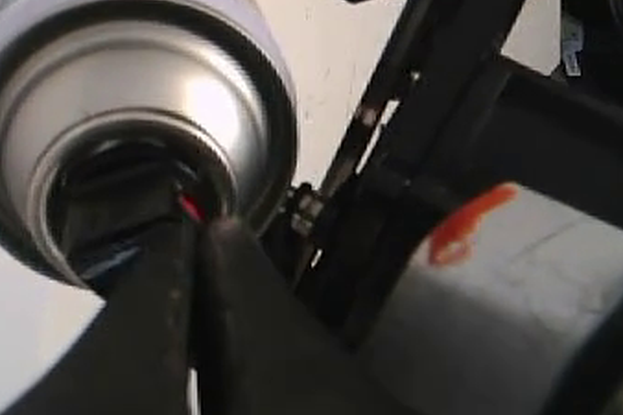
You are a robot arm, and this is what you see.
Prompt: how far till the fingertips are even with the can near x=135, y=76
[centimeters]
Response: ~2.8 centimeters.

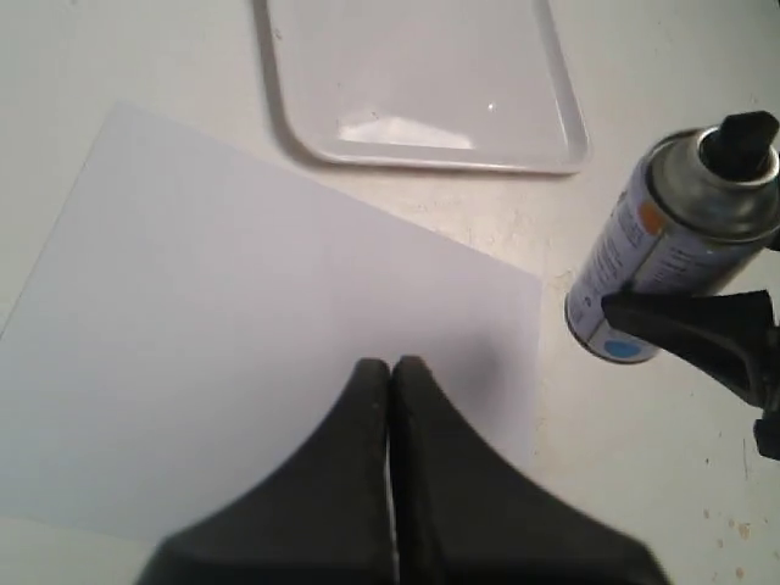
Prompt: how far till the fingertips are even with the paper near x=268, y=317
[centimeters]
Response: ~20.4 centimeters.

